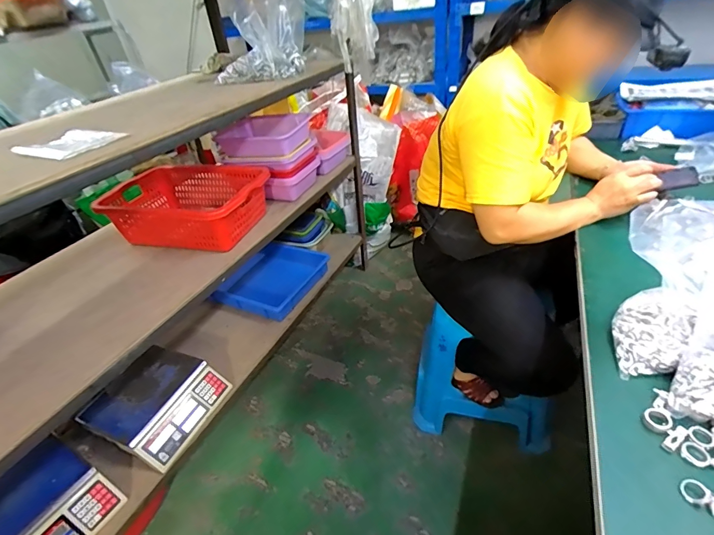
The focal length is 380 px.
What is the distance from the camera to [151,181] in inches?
49.45

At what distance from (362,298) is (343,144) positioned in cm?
68.9

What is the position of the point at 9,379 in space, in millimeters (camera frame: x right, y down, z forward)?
(-683, 219, 748)

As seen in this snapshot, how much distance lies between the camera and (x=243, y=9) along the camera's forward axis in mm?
1209

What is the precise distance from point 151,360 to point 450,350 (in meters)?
0.91

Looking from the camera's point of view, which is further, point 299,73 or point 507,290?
point 299,73

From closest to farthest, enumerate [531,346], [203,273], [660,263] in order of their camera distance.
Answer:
1. [660,263]
2. [531,346]
3. [203,273]

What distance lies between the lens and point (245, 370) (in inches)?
47.88

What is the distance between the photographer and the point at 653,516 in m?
0.37

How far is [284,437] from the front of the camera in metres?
1.24

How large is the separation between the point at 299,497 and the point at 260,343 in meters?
0.47

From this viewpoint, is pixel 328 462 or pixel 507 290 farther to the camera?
pixel 328 462

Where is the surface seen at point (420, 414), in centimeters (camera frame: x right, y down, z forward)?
(20.3, 47.5, 122.8)

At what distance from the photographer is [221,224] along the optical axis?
1015 millimetres

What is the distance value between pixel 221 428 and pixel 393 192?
1.35 m

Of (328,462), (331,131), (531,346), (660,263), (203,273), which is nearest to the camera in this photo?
(660,263)

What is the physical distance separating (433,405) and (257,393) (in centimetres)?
63.1

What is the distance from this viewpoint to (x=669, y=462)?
1.323ft

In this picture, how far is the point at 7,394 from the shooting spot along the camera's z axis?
2.352 feet

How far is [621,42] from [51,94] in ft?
6.43

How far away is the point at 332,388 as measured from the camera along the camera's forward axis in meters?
1.40

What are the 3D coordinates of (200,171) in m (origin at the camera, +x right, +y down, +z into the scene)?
(-0.528, -0.322, 1.283)

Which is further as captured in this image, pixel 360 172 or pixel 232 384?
pixel 360 172
